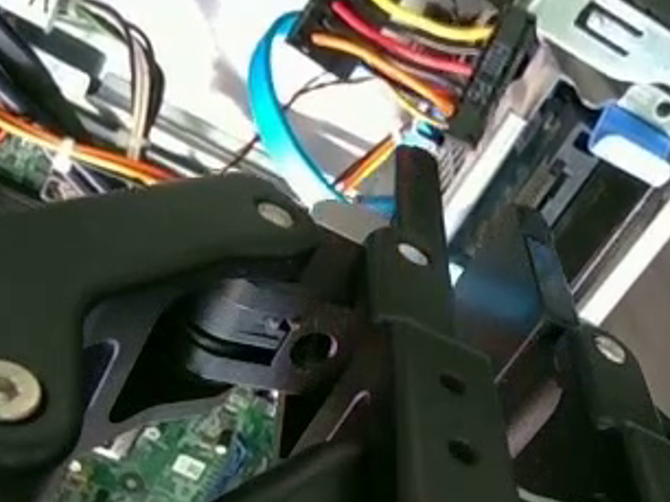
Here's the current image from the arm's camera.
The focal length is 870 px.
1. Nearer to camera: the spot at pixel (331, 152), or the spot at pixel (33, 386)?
The spot at pixel (33, 386).
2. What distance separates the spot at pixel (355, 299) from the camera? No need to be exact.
11 centimeters.
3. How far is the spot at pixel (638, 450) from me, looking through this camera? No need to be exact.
9 centimeters.
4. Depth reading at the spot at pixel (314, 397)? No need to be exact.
11 centimeters.
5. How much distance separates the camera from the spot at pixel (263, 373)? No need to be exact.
11 centimeters.
